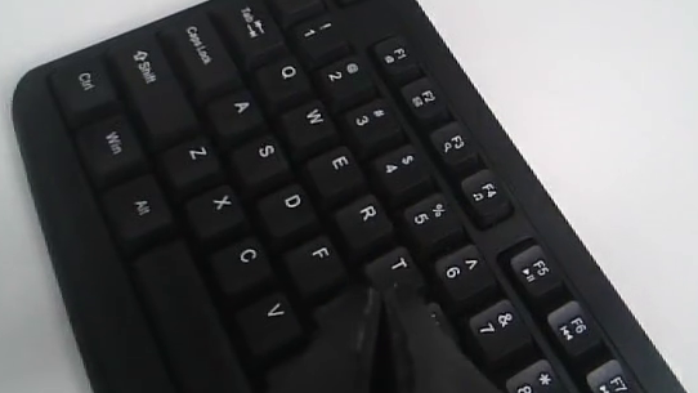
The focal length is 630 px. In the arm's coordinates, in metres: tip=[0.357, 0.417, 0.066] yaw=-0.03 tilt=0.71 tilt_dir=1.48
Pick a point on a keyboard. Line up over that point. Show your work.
Keyboard: pixel (277, 146)
Going straight down, the gripper lands at: (361, 384)
Offset right in the picture ≈ -0.027 m
Offset up in the picture ≈ 0.072 m
Picture right, in the arm's axes = (cos(yaw), sin(yaw)) = (cos(-0.03), sin(-0.03)) = (1.000, -0.030)
Picture up, in the arm's axes = (-sin(yaw), cos(yaw)) = (0.030, 1.000)
Move = offset right × picture right + offset up × picture up = -0.027 × (1.000, -0.030) + 0.072 × (0.030, 1.000) = (-0.025, 0.073) m
New position = tip + move = (0.357, 0.417) + (-0.025, 0.073) = (0.332, 0.490) m
Distance to move = √((-0.025)² + 0.073²) = 0.077 m
Lined up before moving (within 0.02 m)? 0.077 ≥ 0.02, so no
